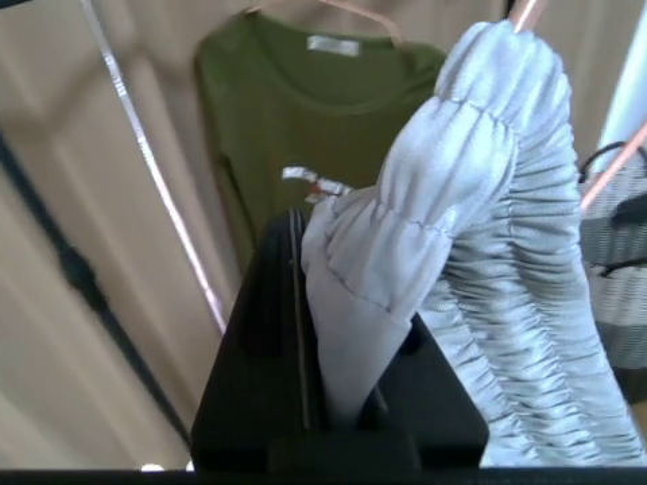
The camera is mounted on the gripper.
closer to viewer the spot at pixel (161, 231) vs the spot at pixel (644, 82) - the spot at pixel (161, 231)
more distant of the spot at pixel (181, 236) / the spot at pixel (349, 69) - the spot at pixel (181, 236)
the spot at pixel (0, 275) depth from viewpoint - 0.65 meters
farther from viewpoint the spot at pixel (383, 61) vs the spot at pixel (611, 34) - the spot at pixel (611, 34)
est. distance the spot at pixel (181, 236) to the spot at pixel (161, 231) - 0.04 meters
the spot at pixel (611, 34) to the spot at pixel (0, 275) dist - 1.50 meters
